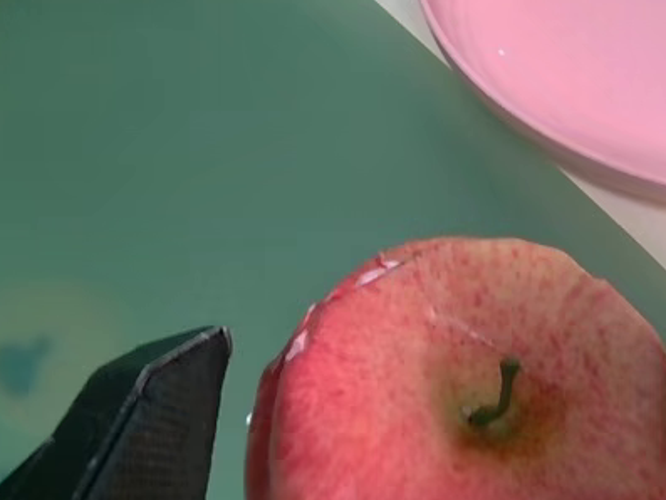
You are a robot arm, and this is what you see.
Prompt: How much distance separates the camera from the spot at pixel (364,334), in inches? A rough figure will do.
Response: ~4in.

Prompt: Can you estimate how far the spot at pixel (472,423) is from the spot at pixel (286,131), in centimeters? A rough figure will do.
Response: ~15cm.

